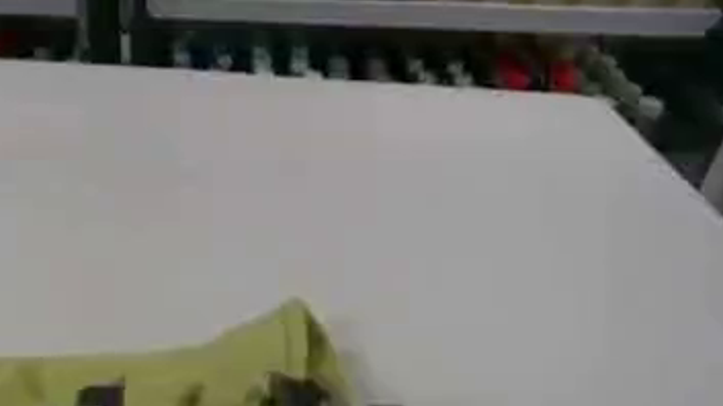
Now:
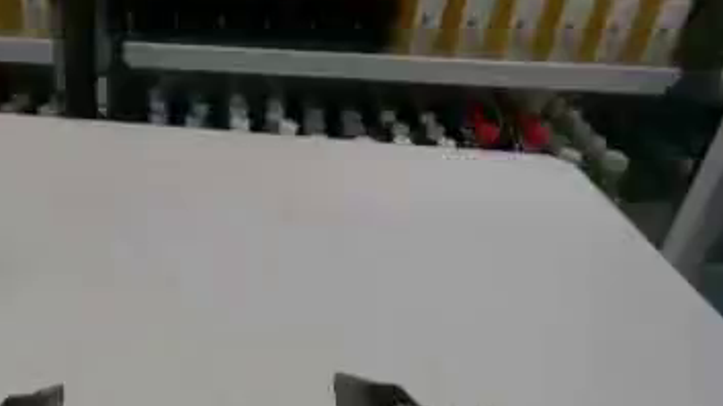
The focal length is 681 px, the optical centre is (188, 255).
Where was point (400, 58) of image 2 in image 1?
[428, 4]
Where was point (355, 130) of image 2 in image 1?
[381, 78]
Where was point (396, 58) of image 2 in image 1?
[424, 4]
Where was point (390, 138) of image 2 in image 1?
[416, 85]
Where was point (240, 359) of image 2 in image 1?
[270, 288]
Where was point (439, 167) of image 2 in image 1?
[467, 107]
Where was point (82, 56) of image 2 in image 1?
[106, 9]
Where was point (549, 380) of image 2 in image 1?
[576, 307]
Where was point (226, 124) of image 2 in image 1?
[249, 72]
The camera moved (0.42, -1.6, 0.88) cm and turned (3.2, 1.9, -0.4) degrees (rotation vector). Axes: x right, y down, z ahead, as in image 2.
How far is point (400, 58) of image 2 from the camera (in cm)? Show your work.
In image 1: (428, 4)
Lens distortion: small
With the camera's turn undone = (428, 4) rotated by (-3.2, -1.9, 0.4) degrees = (400, 50)
Disparity in y = 50 - 58 = -8 px, too small to triangulate
Depth ≈ 107.2 cm
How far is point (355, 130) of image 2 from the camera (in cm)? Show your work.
In image 1: (381, 78)
Lens distortion: small
With the camera's turn undone = (381, 78) rotated by (-3.2, -1.9, 0.4) degrees = (356, 121)
Disparity in y = 121 - 130 = -9 px, too small to triangulate
Depth ≈ 121.2 cm
